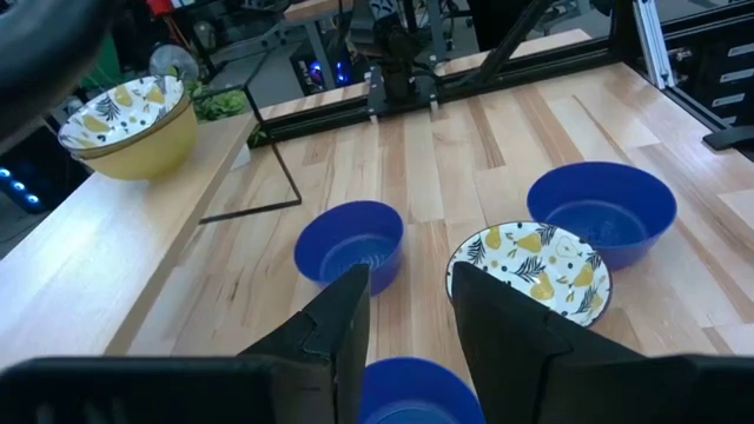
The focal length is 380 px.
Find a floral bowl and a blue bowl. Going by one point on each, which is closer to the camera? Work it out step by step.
Floral bowl: at (529, 270), depth: about 34.9 cm
Blue bowl: at (349, 245), depth: about 46.1 cm
Depths: 34.9 < 46.1
Closer: floral bowl
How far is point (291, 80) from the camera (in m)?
3.146
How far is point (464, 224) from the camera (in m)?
0.443
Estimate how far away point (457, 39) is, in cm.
303.1
